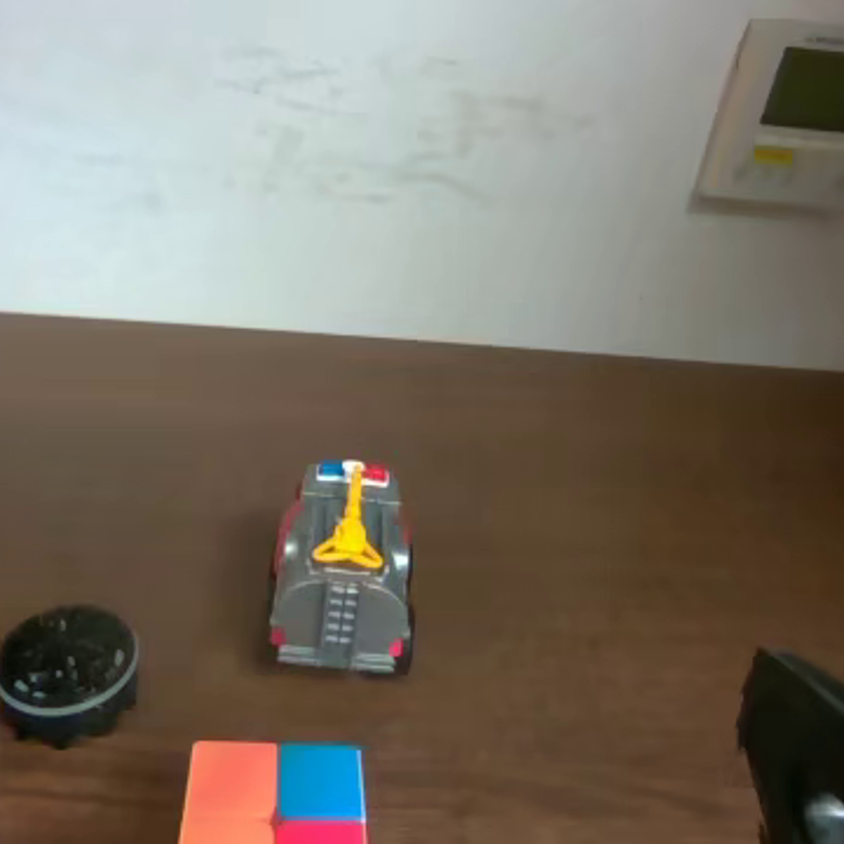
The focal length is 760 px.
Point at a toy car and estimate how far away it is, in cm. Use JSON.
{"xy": [343, 575], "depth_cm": 26.3}
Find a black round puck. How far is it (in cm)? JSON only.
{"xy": [64, 669], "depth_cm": 27.6}
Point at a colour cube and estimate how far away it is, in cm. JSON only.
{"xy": [275, 793], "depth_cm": 21.1}
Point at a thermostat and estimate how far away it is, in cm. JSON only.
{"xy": [824, 116], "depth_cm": 54.4}
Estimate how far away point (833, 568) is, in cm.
41.1
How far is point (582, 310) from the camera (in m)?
0.63
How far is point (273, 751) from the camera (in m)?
0.22
